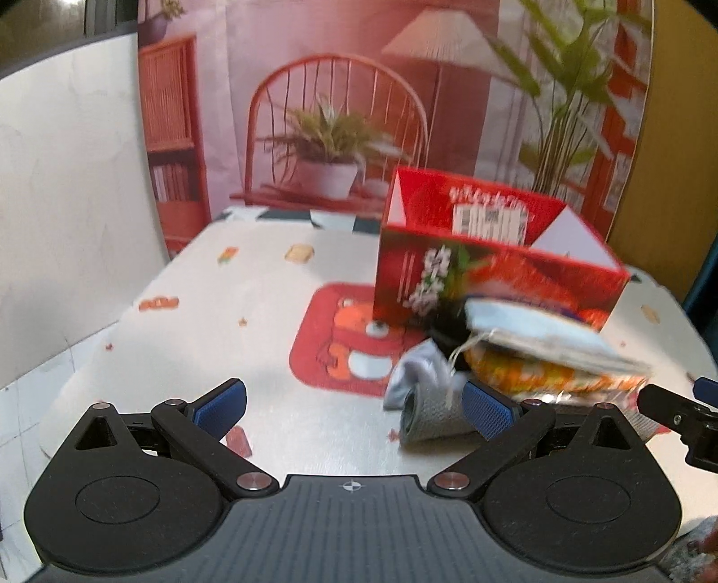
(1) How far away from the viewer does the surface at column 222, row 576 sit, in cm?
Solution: The surface at column 222, row 576 lies at roughly 3.4cm from the camera.
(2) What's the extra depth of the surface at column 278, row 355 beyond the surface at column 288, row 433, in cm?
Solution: Behind the surface at column 288, row 433, at a greater camera distance, sits the surface at column 278, row 355, by 7.3cm.
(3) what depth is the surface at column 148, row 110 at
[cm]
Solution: The distance between the lens and the surface at column 148, row 110 is 65.0cm.
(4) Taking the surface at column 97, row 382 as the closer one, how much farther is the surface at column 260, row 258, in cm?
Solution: Along the optical axis, the surface at column 260, row 258 is offset behind the surface at column 97, row 382 by 21.8cm.
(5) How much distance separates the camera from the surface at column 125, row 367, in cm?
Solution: From the look of it, the surface at column 125, row 367 is 30.5cm from the camera.
